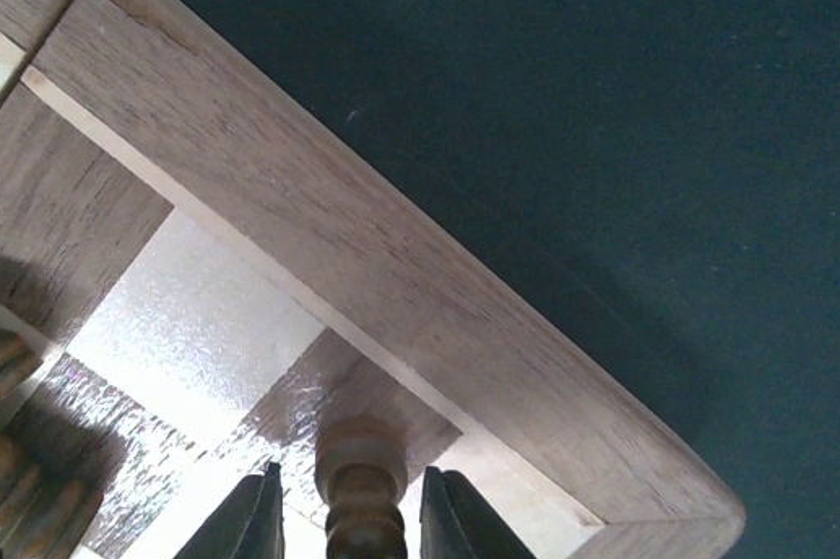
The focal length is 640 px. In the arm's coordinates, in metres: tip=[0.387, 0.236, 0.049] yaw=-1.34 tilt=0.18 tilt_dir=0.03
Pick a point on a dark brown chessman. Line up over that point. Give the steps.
Dark brown chessman: pixel (361, 463)
Where the gripper would land: (353, 504)
Offset right in the picture ≈ 0.001 m
Offset up in the picture ≈ 0.005 m
Picture right, in the arm's axes = (cos(yaw), sin(yaw)) = (cos(-1.34), sin(-1.34)) = (0.229, -0.973)
Picture up, in the arm's axes = (-sin(yaw), cos(yaw)) = (0.973, 0.229)
Move = offset right × picture right + offset up × picture up = 0.001 × (0.229, -0.973) + 0.005 × (0.973, 0.229) = (0.005, 0.000) m
Goal = tip + move = (0.387, 0.236) + (0.005, 0.000) = (0.392, 0.236) m
Length of the move = √(0.005² + 0.000²) = 0.005 m
Lined up to begin with (within 0.02 m)? 0.005 < 0.02, so yes
